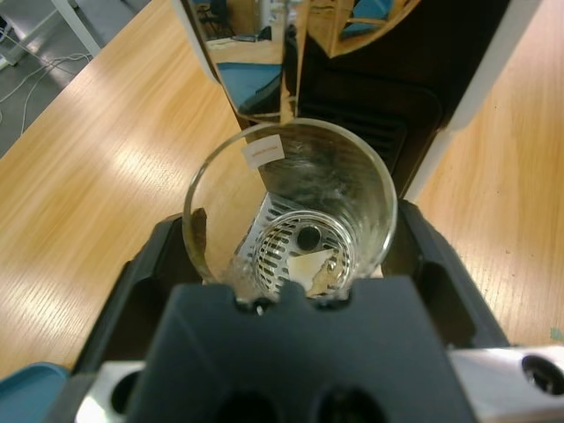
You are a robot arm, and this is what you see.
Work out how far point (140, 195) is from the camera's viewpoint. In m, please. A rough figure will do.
0.23 m.
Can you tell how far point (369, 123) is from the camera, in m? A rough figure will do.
0.09 m.
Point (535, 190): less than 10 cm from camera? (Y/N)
N.
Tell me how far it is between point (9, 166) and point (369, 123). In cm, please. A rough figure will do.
38 cm.
